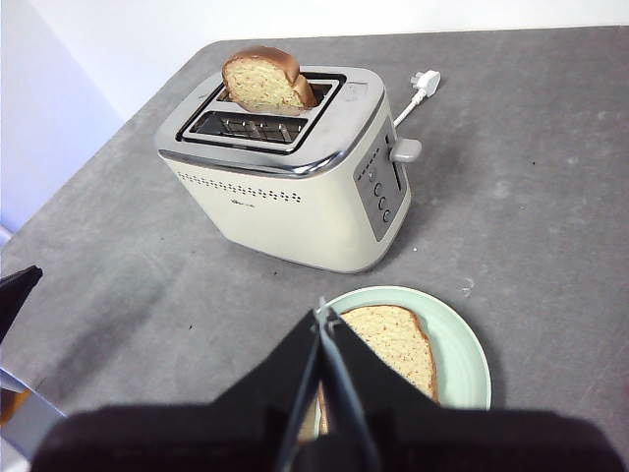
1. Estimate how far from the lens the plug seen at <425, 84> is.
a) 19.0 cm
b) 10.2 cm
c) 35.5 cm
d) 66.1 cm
d) 66.1 cm
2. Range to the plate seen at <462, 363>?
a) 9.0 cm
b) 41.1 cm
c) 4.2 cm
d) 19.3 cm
b) 41.1 cm
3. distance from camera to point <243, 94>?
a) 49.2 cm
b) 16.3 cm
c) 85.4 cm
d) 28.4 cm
a) 49.2 cm
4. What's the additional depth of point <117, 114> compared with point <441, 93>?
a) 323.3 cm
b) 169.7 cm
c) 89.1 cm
c) 89.1 cm
